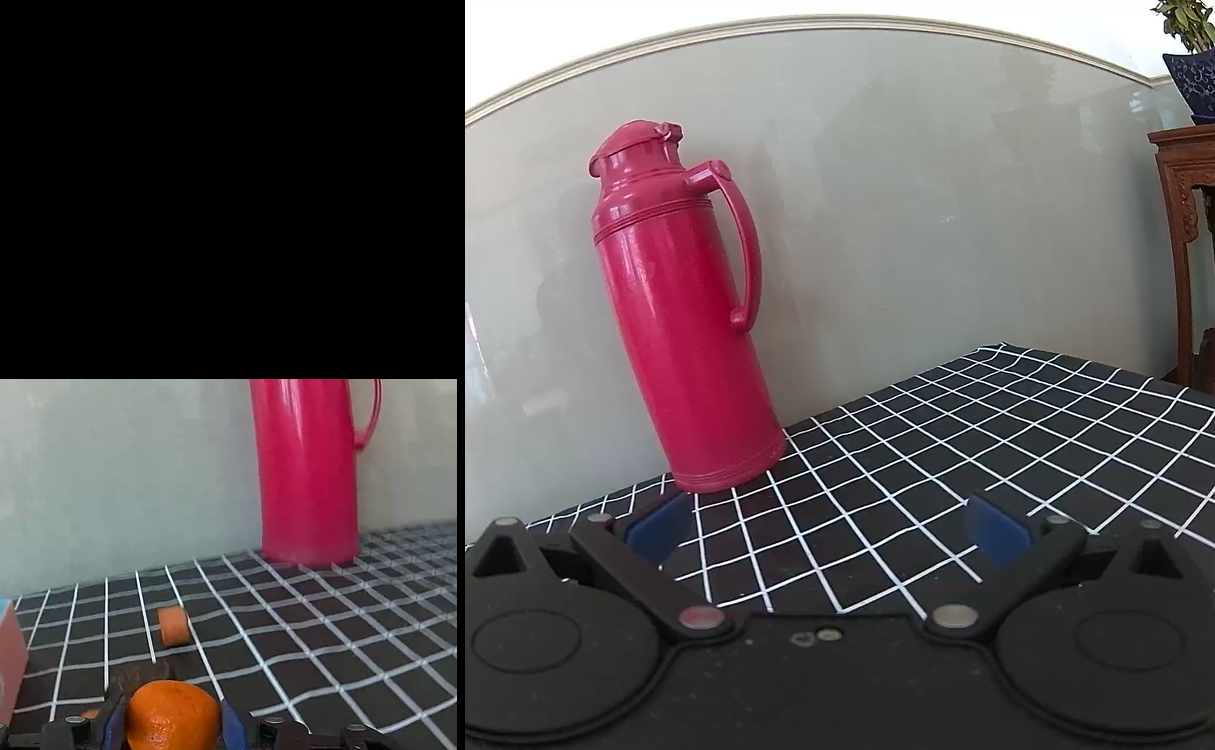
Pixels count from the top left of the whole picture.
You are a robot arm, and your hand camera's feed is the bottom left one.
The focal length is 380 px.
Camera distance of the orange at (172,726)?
11.8 centimeters.

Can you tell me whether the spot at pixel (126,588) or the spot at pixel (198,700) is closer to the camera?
The spot at pixel (198,700).

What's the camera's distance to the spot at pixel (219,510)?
53.1 centimeters.

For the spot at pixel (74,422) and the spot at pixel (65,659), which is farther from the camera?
The spot at pixel (74,422).

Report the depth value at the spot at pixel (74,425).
44.0 centimeters.

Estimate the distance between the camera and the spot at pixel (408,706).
21.6 centimeters.

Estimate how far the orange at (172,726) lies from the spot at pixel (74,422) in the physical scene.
44.1 centimeters.

